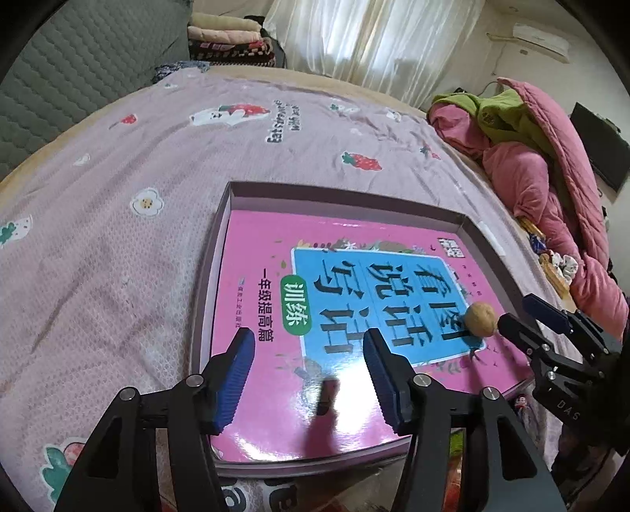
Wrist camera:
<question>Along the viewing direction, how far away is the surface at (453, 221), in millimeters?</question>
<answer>280 mm</answer>
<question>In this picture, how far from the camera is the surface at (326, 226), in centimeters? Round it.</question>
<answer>24 cm</answer>
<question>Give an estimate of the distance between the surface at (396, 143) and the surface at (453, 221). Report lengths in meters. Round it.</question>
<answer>0.30 m</answer>
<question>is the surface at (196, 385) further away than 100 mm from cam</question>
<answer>nope</answer>
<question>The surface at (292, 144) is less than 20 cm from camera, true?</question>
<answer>nope</answer>
